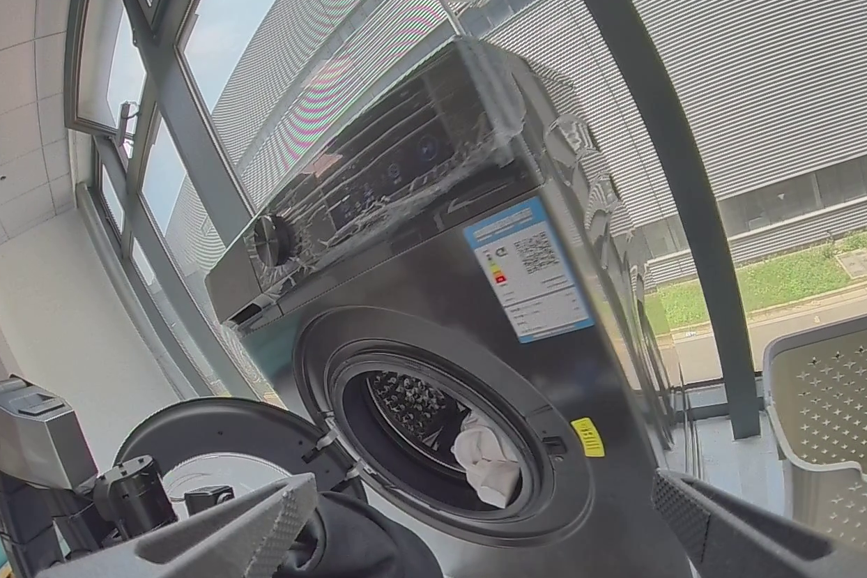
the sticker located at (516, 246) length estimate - 107 mm.
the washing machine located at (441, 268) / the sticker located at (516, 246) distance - 71 mm.
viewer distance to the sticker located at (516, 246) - 269 mm.
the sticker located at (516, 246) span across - 62 mm.
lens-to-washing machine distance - 304 mm.
